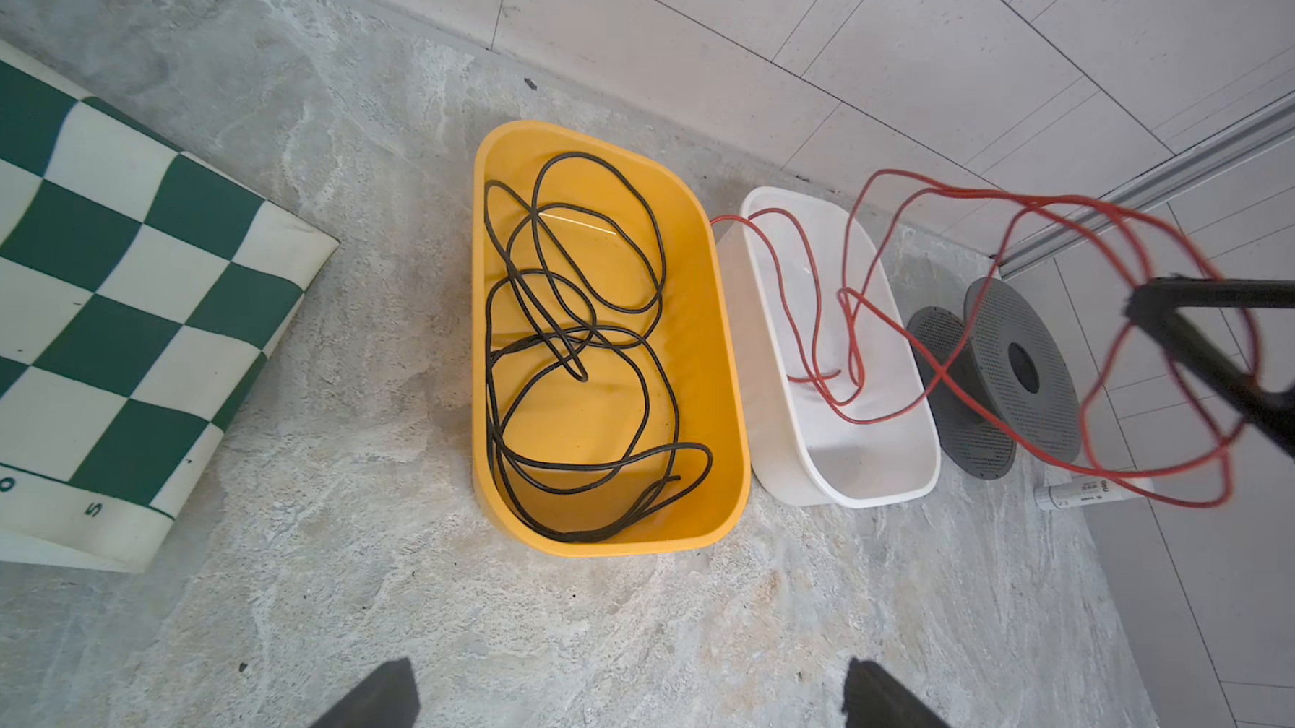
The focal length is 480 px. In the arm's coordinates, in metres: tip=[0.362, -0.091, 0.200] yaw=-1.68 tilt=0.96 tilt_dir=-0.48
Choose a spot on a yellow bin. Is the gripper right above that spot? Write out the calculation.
Yellow bin: pixel (709, 351)
Spot straight below the gripper: (452, 655)
Gap right in the image ≈ 0.136 m
Gap up in the image ≈ 0.172 m
Image right, in the arm's axes = (cos(yaw), sin(yaw)) = (cos(-1.68), sin(-1.68)) = (-0.109, -0.994)
Image up, in the arm's axes = (-sin(yaw), cos(yaw)) = (0.994, -0.109)
Move = gap right × image right + gap up × image up = 0.136 × (-0.109, -0.994) + 0.172 × (0.994, -0.109) = (0.156, -0.154) m
Target = tip + move = (0.362, -0.091) + (0.156, -0.154) = (0.518, -0.245) m
Distance to move = √(0.156² + (-0.154)²) = 0.219 m
Lined up (within 0.02 m)? 0.219 ≥ 0.02, so no
